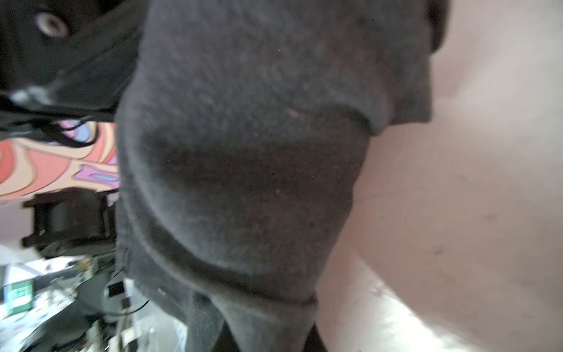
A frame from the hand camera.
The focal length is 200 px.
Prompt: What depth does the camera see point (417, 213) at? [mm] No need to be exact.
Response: about 86 millimetres

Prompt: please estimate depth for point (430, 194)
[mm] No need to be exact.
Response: about 82 millimetres

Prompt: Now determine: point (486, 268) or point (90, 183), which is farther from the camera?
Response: point (90, 183)

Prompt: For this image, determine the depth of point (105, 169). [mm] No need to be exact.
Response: about 546 millimetres

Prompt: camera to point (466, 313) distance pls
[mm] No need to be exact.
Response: about 77 millimetres

